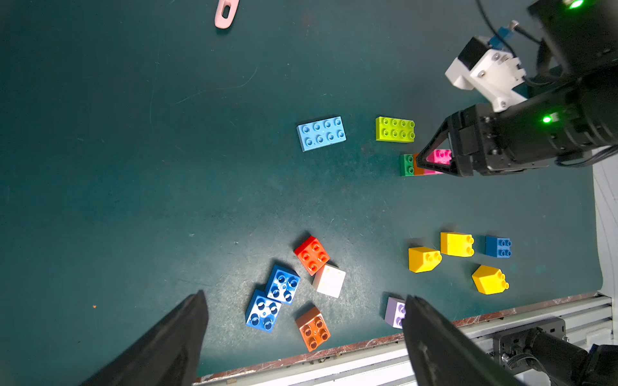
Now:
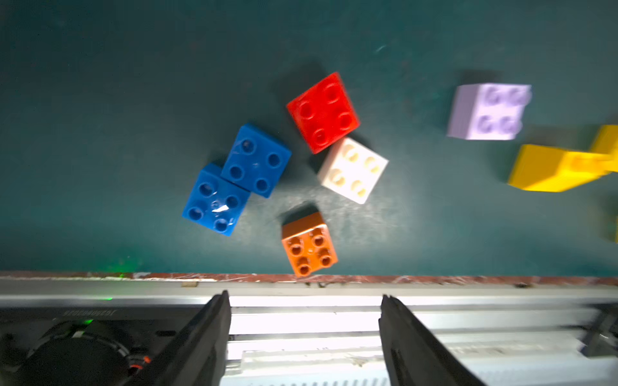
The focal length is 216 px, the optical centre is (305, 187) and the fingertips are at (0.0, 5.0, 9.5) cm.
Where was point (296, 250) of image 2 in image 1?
[307, 333]
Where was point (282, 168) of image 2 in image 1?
[297, 286]
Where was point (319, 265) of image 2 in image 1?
[321, 340]
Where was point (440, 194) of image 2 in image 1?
[377, 282]
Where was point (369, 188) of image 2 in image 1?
[339, 288]
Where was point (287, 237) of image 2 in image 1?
[302, 325]
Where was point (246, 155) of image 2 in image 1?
[280, 284]
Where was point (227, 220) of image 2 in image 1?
[271, 322]
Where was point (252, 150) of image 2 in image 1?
[282, 280]
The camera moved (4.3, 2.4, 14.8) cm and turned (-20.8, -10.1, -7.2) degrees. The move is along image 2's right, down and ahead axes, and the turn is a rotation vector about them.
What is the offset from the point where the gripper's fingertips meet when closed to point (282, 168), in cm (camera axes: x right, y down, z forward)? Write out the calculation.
In image 1: (297, 286)
Lens distortion: small
Corrected for the turn = (297, 286) rotated by (20.8, 10.1, 7.2) degrees = (328, 202)
Shift in x = 328 - 282 = 46 px
Pixels from centre = 328 - 305 = 23 px
Depth = (focal length · move right - pixels from centre · move ahead) / shift = (216 · 4.3 - 23 · 14.8) / 46 = (928.8 - 340.4) / 46 = 588.4 / 46 = 12.8 cm
Right of the camera = (x - centre x) · depth / focal length = (282 - 305) · 12.8 / 216 = -1.4 cm
Down from the camera = (y - centre y) · depth / focal length = (168 - 187) · 12.8 / 216 = -1.1 cm
From the fingertips = (right, down, depth) - fingertips = (-1.4, -1.1, 12.8) - (0.0, 5.0, 9.5) = (-1.4, -6.1, 3.3) cm
Is that point where the fingertips would close? no
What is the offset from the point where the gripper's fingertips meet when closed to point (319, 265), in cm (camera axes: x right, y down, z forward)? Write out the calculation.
In image 1: (321, 340)
Lens distortion: small, but non-square pixels can throw off triangulation
Depth by eye ≈ 15.2 cm
Right of the camera ≈ 1.0 cm
Down from the camera ≈ 5.1 cm
From the fingertips = (right, down, depth) - fingertips = (1.0, 5.1, 15.2) - (0.0, 5.0, 9.5) = (1.0, 0.1, 5.7) cm
Is that point where the fingertips would close? no
